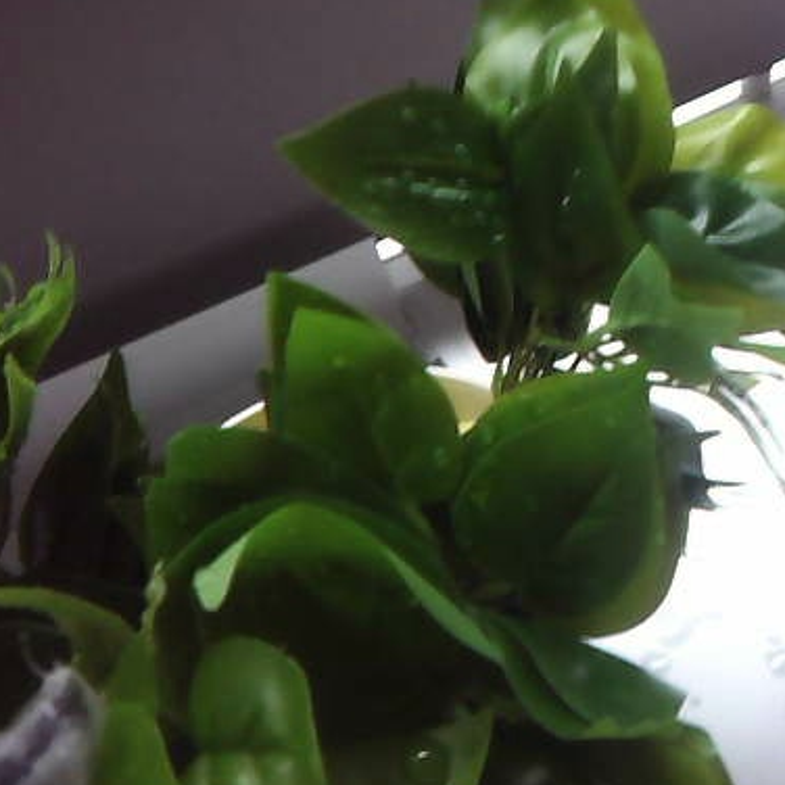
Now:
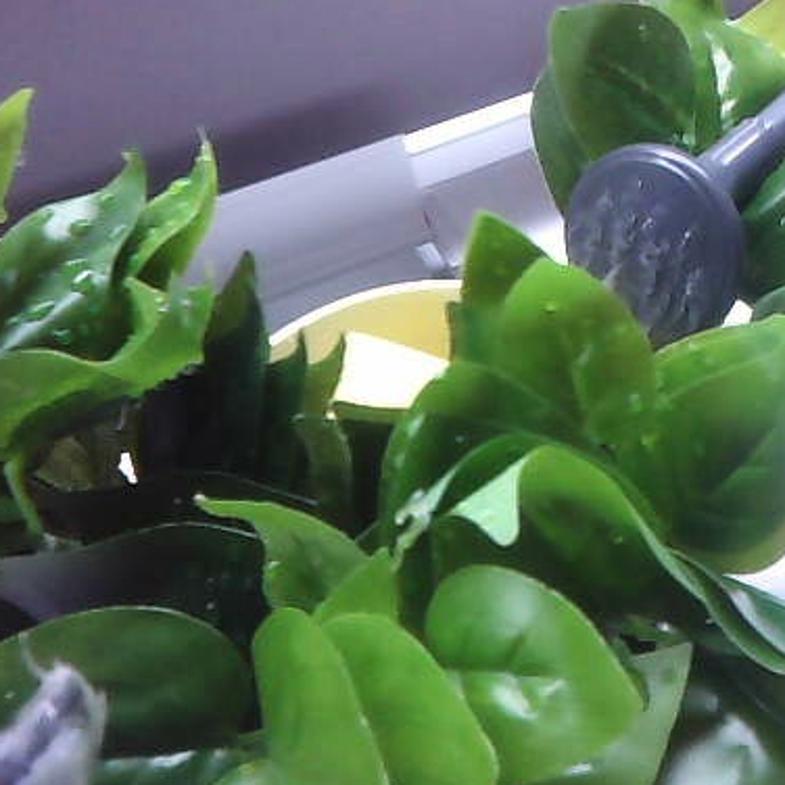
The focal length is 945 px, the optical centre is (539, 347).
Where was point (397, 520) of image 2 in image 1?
[157, 598]
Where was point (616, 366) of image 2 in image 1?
[416, 420]
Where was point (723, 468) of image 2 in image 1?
[561, 522]
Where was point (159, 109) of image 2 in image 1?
[136, 239]
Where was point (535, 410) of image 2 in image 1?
[325, 471]
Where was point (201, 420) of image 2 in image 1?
[65, 523]
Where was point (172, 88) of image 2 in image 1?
[146, 218]
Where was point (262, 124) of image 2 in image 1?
[239, 244]
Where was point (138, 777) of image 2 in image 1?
out of view
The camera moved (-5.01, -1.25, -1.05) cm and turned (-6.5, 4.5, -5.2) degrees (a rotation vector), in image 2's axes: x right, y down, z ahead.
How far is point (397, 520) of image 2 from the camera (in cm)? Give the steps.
Match in image 1: (157, 598)
Lens distortion: small
Without the rotation = (157, 598) rotated by (6.5, -4.5, 5.2) degrees = (60, 454)
Disparity in x = 60 − 397 = -337 px
Pixels from centre = 60 − 539 = -479 px
Depth = (focal length × move right − pixels from centre × move ahead) ÷ disparity = (945 × (-5.01) − (-479) × (-1.05)) ÷ (-337) = (-4734.45 − 502.95) ÷ (-337) = -5237.4 ÷ (-337) = 15.5 cm
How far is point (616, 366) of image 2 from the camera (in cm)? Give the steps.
Match in image 1: (416, 420)
Lens distortion: small
Without the rotation = (416, 420) rotated by (6.5, -4.5, 5.2) degrees = (339, 298)
Disparity in x = 339 − 616 = -277 px
Pixels from centre = 339 − 539 = -200 px
Depth = (focal length × move right − pixels from centre × move ahead) ÷ disparity = (945 × (-5.01) − (-200) × (-1.05)) ÷ (-277) = (-4734.45 − 210) ÷ (-277) = -4944.45 ÷ (-277) = 17.8 cm
